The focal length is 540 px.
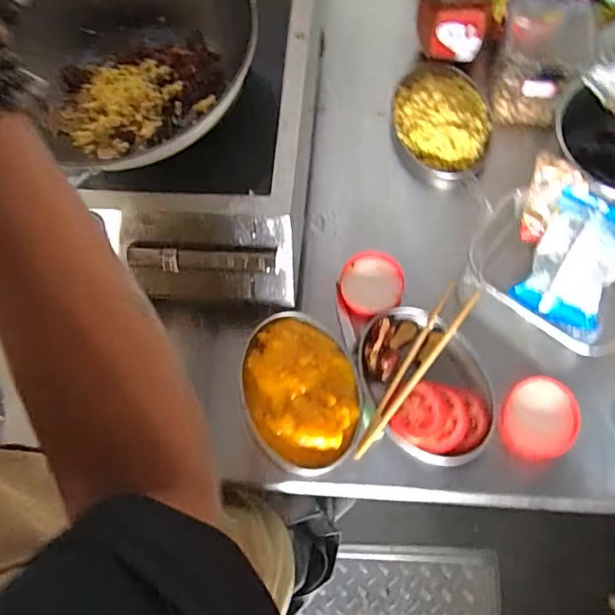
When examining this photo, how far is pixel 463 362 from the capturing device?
0.64m

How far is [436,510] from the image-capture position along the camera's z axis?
134.7cm

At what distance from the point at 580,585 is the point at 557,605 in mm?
73

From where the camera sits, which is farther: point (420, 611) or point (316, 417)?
point (420, 611)

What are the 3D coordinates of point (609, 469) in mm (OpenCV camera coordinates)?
(347, 185, 613)

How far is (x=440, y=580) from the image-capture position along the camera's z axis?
4.356 feet

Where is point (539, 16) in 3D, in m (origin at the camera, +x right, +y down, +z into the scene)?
(0.303, -0.380, 0.668)

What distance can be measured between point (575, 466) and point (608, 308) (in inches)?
7.60

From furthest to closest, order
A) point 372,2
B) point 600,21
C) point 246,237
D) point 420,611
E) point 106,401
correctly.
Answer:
point 420,611
point 372,2
point 600,21
point 246,237
point 106,401

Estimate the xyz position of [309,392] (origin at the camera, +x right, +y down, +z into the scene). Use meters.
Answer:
(0.004, 0.097, 0.629)

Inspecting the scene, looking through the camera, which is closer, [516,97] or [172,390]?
[172,390]

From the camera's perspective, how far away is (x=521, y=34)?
69.5 cm

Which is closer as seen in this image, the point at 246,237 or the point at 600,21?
the point at 246,237

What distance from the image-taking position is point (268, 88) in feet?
2.21

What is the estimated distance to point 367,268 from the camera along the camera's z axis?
682mm

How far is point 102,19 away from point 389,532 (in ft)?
4.02

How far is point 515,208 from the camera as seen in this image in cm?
66.3

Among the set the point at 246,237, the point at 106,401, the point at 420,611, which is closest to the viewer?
the point at 106,401

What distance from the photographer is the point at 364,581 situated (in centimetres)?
133.3

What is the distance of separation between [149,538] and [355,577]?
1255 millimetres

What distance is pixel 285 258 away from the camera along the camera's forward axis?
23.75 inches

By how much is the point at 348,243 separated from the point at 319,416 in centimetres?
22.5

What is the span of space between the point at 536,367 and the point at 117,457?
54.8cm
